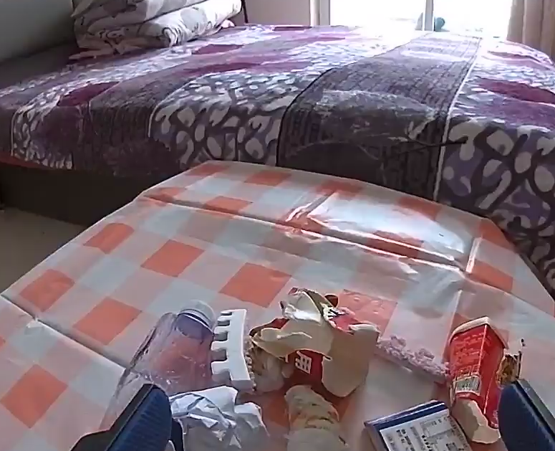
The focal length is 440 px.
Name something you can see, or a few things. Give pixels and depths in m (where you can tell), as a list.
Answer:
- clear bottle [169, 355]
- wadded tissue [316, 442]: 0.257 m
- torn red carton [316, 348]: 0.301 m
- bed [344, 105]: 0.685 m
- red snack packet [477, 377]: 0.265 m

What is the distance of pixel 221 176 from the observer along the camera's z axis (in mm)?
678

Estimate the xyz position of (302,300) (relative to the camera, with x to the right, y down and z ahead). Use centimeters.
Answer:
(1.9, 5.7, 33.3)

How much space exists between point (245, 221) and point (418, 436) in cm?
33.7

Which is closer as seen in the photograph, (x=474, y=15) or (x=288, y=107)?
(x=288, y=107)

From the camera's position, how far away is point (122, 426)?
0.09 meters

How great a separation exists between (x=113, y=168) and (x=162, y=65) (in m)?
0.51

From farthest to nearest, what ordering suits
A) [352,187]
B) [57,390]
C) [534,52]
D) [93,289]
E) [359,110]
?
1. [534,52]
2. [359,110]
3. [352,187]
4. [93,289]
5. [57,390]

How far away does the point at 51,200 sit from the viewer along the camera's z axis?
115.2 cm

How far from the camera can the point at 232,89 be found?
0.83 m

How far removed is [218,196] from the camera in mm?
599

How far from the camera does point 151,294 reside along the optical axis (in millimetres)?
444

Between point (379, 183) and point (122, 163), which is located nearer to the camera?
point (379, 183)

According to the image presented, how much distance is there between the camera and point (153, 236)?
1.754 ft

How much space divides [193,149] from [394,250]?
467mm

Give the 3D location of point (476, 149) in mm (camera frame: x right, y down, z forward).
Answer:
(280, -114, 579)

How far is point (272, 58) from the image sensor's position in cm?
113.0

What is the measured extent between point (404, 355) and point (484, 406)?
0.09 meters
